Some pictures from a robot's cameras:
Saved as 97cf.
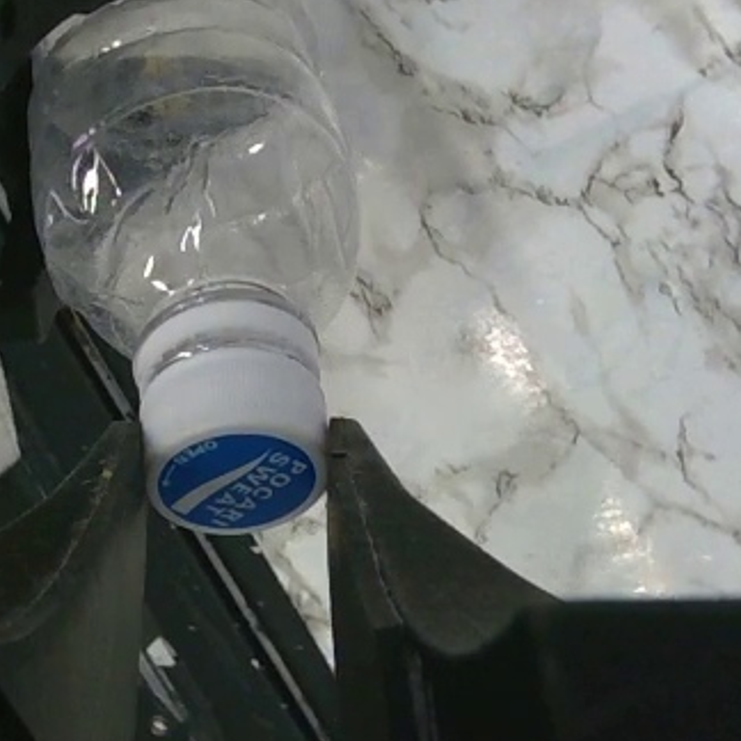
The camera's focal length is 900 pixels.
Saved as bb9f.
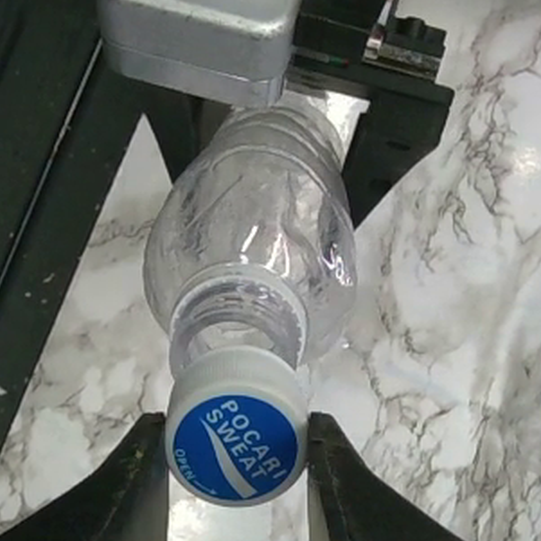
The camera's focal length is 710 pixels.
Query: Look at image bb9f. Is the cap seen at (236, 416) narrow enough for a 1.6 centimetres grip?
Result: no
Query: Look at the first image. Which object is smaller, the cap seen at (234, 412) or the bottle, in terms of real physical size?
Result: cap
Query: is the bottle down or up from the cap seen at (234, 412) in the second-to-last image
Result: up
